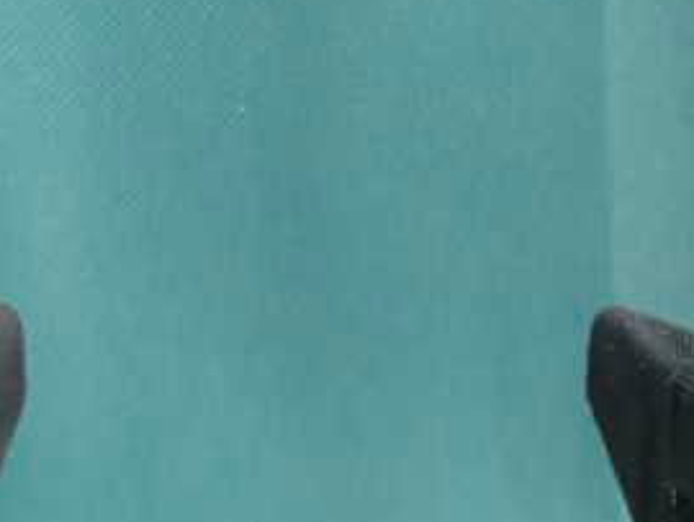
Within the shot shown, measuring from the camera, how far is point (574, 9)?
26.7 cm

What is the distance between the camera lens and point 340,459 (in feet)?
0.832

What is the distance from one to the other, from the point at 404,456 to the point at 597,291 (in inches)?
1.59

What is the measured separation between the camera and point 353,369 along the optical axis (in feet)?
0.839

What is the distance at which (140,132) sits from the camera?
0.257 m

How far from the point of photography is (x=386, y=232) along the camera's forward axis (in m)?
0.259

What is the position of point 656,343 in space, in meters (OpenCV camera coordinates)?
(0.028, 0.007, 0.147)

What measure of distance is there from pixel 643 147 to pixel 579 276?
0.024 meters

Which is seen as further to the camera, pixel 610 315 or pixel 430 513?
pixel 430 513

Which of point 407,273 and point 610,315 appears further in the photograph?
point 407,273

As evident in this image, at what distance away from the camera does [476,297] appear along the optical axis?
259mm

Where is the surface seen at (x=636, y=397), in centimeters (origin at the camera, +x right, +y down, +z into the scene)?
(2.6, 1.3, 15.2)

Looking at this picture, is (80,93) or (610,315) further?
(80,93)

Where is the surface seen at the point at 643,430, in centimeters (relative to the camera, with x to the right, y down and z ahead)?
(2.7, 1.5, 14.9)

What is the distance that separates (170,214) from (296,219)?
0.020m

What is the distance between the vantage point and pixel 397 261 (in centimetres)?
25.9

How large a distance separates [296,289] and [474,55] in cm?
4.8

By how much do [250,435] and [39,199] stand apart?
0.050 metres

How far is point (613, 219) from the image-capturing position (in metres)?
0.263

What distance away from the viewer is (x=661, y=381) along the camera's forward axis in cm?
14.2

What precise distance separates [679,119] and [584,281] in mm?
31
